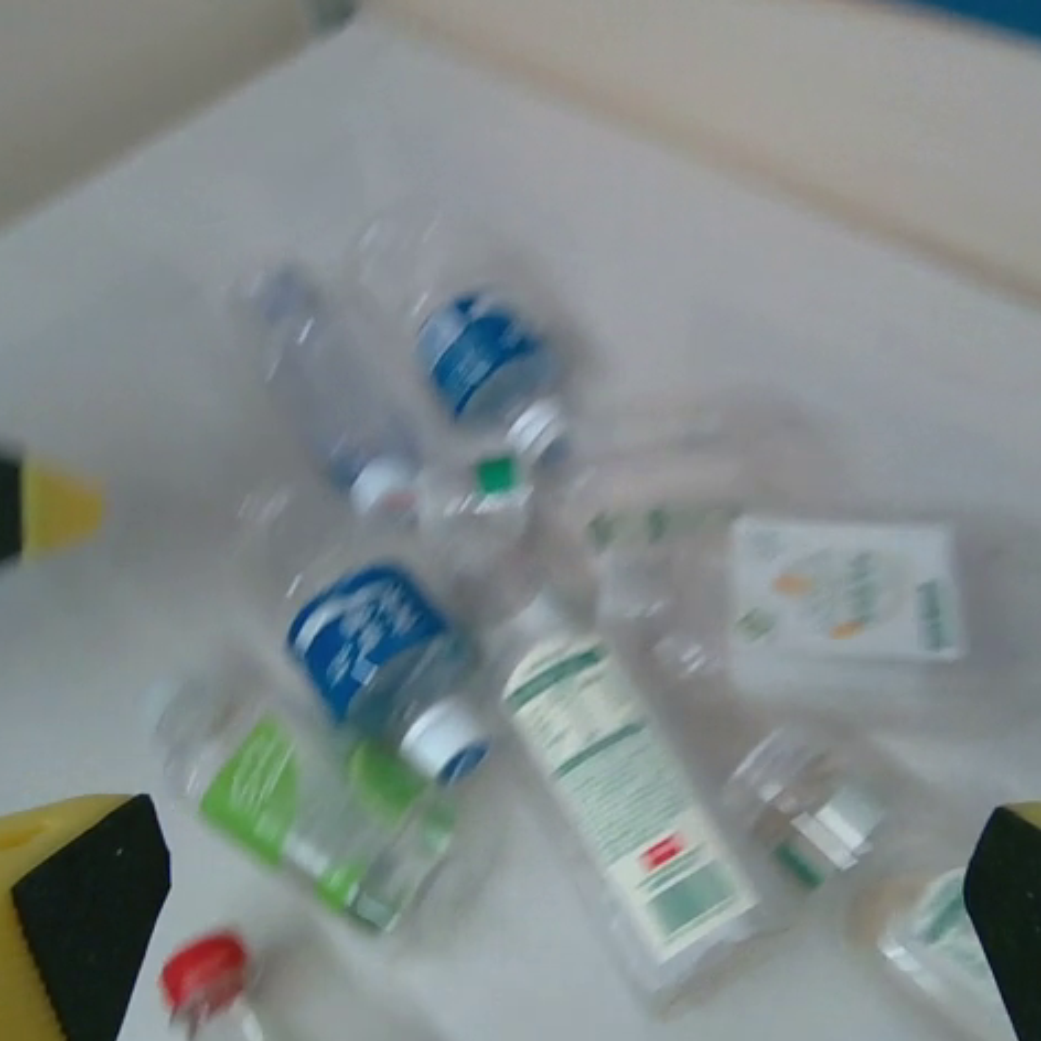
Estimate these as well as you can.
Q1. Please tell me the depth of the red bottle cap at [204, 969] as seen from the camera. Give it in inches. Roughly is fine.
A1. 12in

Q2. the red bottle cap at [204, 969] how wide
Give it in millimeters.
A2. 30mm

